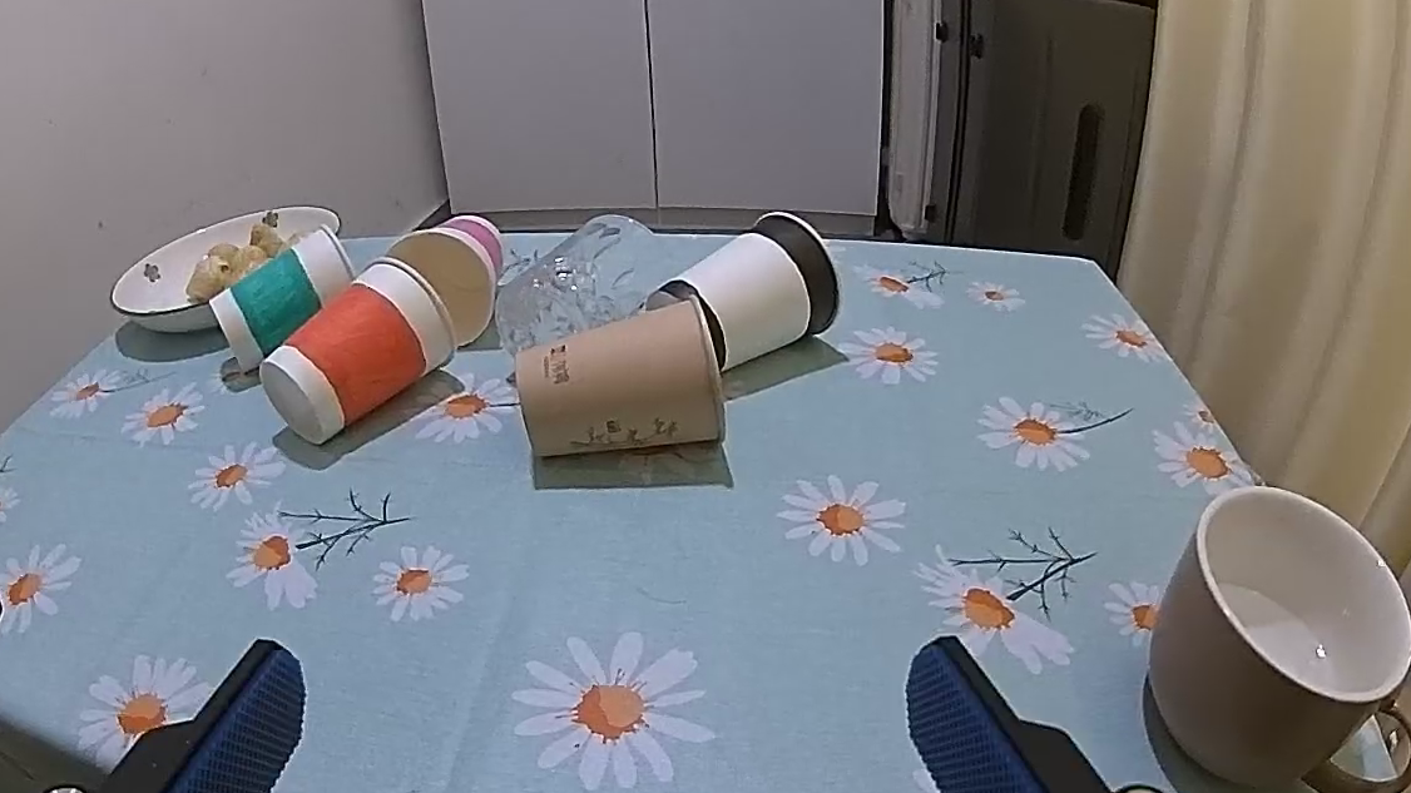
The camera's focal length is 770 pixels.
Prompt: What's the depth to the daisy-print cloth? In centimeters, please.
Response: 23.2

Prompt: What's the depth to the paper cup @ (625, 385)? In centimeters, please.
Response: 33.5

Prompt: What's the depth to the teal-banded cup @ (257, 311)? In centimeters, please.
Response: 44.3

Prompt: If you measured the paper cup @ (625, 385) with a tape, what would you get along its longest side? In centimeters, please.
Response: 8.8

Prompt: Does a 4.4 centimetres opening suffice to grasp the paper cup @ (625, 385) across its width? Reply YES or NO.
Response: NO

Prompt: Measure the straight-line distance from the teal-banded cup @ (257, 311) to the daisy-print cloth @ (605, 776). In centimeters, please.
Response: 35.6

